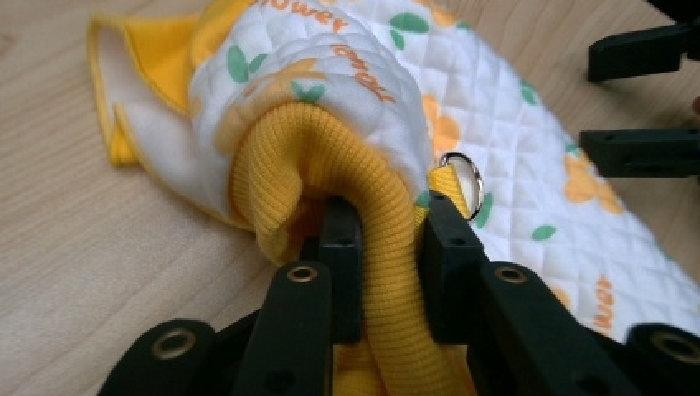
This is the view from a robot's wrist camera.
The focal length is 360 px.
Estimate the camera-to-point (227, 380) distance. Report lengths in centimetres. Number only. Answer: 6.3
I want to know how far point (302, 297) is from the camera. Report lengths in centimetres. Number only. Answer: 6.2
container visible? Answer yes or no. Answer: no
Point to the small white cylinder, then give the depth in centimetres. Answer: not in this picture
